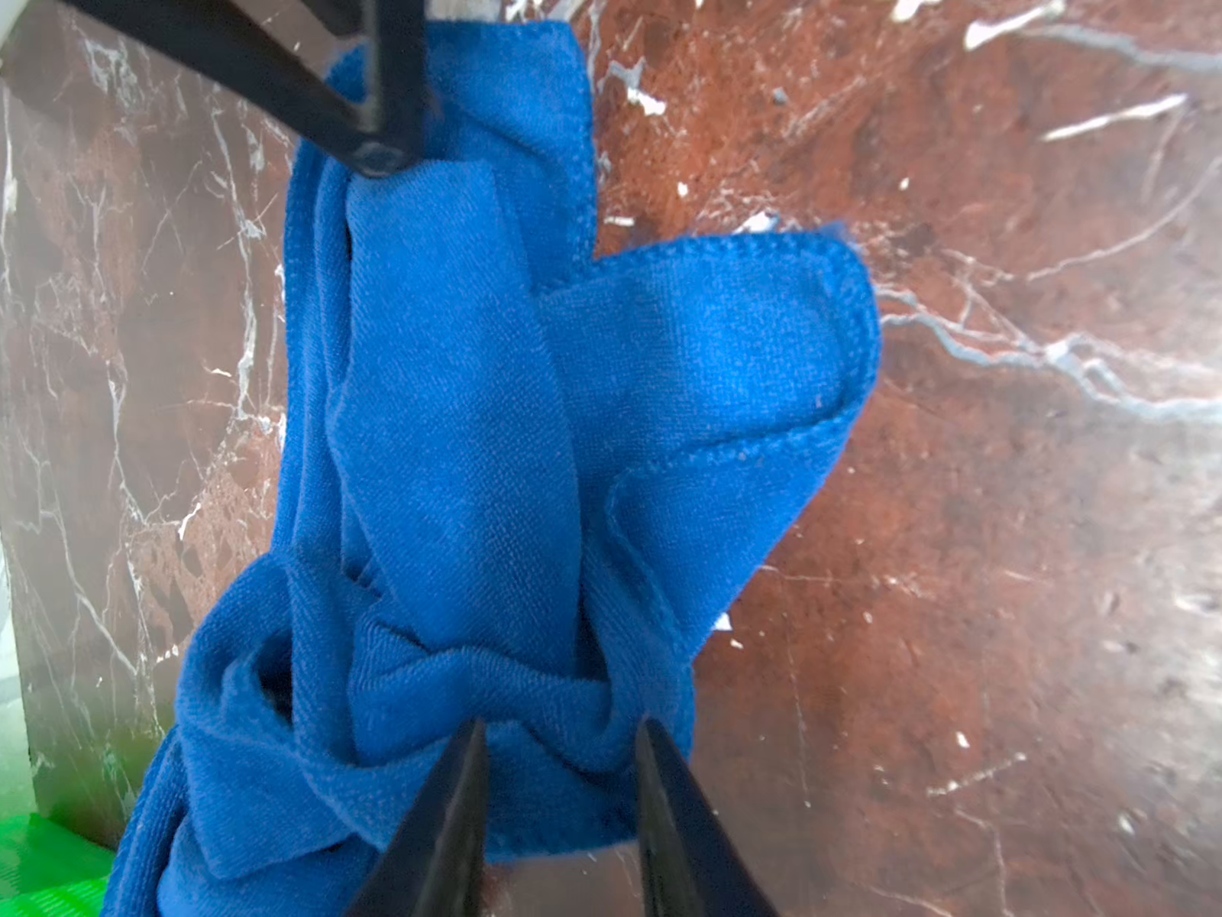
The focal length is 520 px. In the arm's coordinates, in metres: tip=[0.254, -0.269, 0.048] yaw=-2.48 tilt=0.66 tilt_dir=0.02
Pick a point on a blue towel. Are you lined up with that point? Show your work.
Blue towel: at (568, 431)
Where the gripper would land if lowered vertically: (573, 738)
Gap right in the image: about -0.012 m
Gap up in the image: about 0.053 m
Image right, in the arm's axes = (cos(yaw), sin(yaw)) = (cos(-2.48), sin(-2.48)) = (-0.789, -0.614)
Image up, in the arm's axes = (-sin(yaw), cos(yaw)) = (0.614, -0.789)
Move = gap right * image right + gap up * image up = -0.012 * (-0.789, -0.614) + 0.053 * (0.614, -0.789) = (0.042, -0.034) m
Target = tip + move = (0.254, -0.269) + (0.042, -0.034) = (0.296, -0.303) m
Distance to move = sqrt(0.042^2 + (-0.034)^2) = 0.054 m
Lined up (within 0.02 m)? 0.054 >= 0.02, so no
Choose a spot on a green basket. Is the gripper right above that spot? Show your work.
Green basket: at (18, 867)
Where the gripper would land if lowered vertically: (573, 738)
Gap right in the image: about -0.374 m
Gap up in the image: about -0.192 m
Image right, in the arm's axes = (cos(yaw), sin(yaw)) = (cos(-2.48), sin(-2.48)) = (-0.789, -0.614)
Image up, in the arm's axes = (-sin(yaw), cos(yaw)) = (0.614, -0.789)
Move = gap right * image right + gap up * image up = -0.374 * (-0.789, -0.614) + (-0.192) * (0.614, -0.789) = (0.177, 0.381) m
Target = tip + move = (0.254, -0.269) + (0.177, 0.381) = (0.431, 0.112) m
Distance to move = sqrt(0.177^2 + 0.381^2) = 0.420 m
Lined up (within 0.02 m)? 0.420 >= 0.02, so no
